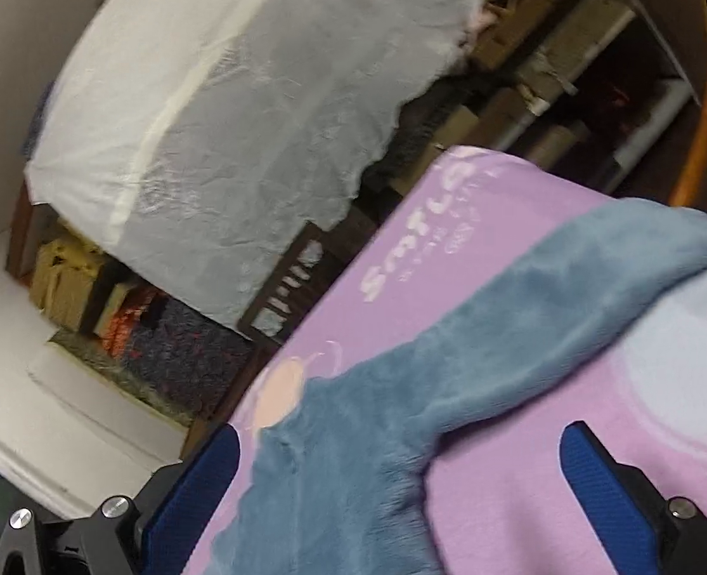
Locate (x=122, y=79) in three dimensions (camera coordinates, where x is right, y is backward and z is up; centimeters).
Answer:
(-75.8, -96.0, 67.4)

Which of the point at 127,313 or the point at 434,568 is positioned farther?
the point at 127,313

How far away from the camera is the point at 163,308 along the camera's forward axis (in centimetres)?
157.3

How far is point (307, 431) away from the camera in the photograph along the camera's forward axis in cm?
43.0

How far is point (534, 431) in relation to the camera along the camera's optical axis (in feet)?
0.640

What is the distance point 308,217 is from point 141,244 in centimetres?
57.6

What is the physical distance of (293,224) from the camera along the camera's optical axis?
3.802ft

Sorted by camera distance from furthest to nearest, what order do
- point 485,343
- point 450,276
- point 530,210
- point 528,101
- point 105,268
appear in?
1. point 105,268
2. point 528,101
3. point 450,276
4. point 530,210
5. point 485,343

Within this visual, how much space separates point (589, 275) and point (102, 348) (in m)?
1.941

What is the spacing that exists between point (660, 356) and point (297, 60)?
44.45 inches

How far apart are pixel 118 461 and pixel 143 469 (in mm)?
116

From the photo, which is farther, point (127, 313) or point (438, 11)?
point (127, 313)

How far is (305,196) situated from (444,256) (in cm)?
77.7

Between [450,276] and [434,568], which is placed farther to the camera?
[450,276]

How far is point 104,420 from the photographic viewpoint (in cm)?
131.2

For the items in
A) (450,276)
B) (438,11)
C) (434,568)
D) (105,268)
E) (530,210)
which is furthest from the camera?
(105,268)

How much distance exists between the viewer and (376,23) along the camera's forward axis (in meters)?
0.932

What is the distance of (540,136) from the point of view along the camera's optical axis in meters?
1.094

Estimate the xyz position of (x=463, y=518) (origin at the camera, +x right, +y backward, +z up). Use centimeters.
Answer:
(6.3, -19.6, -13.8)

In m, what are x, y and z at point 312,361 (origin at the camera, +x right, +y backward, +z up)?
(-0.065, -0.606, -0.115)

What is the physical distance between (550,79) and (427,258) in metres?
0.899

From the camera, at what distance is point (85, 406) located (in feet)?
4.239

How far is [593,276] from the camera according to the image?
20.2 cm
